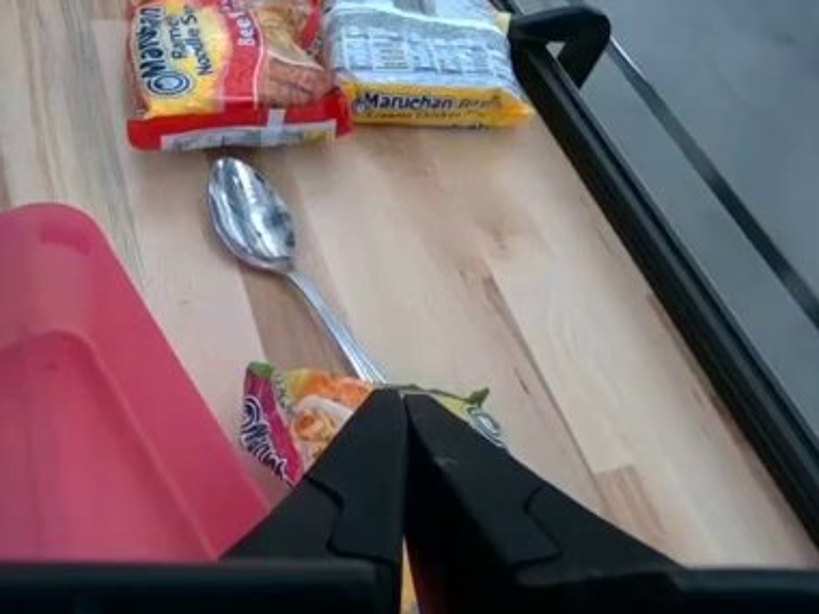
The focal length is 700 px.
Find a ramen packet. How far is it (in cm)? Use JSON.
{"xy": [236, 87], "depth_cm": 34.7}
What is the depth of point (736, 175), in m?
2.08
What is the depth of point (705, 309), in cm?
37.3
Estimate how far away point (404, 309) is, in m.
0.35
